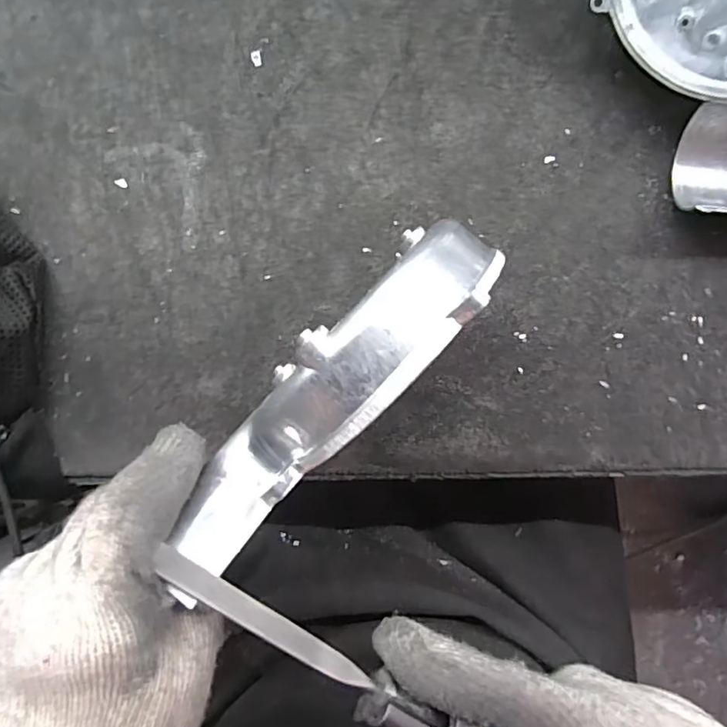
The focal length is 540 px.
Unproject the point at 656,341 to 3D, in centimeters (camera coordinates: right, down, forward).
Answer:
(17.5, -1.3, 32.2)

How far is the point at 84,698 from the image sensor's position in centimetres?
16.6

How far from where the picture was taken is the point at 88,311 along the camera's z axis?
33.6cm

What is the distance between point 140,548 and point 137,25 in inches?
12.85

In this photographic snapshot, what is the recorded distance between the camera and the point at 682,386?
1.049 ft

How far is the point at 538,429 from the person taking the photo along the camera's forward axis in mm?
322

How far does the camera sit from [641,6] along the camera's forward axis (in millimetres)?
305

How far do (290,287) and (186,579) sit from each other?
188 millimetres

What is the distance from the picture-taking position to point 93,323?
1.101ft

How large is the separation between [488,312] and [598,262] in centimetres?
7.2

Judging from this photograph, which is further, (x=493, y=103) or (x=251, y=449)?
(x=493, y=103)

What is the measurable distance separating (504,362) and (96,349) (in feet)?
0.823

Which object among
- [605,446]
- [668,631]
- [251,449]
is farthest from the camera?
[668,631]

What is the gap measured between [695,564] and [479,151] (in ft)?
3.411

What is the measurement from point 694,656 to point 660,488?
12.34 inches

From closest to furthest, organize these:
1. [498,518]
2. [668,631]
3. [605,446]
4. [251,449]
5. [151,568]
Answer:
[151,568] → [251,449] → [605,446] → [498,518] → [668,631]

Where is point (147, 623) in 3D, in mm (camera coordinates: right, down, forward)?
(-69, 83, 173)

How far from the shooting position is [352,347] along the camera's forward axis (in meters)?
0.178

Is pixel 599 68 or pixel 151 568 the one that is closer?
pixel 151 568

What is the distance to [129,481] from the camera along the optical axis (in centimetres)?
19.1

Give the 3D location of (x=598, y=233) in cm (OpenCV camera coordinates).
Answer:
(14.2, -7.8, 32.5)

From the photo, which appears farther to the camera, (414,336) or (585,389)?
(585,389)

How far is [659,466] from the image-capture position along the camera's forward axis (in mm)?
317
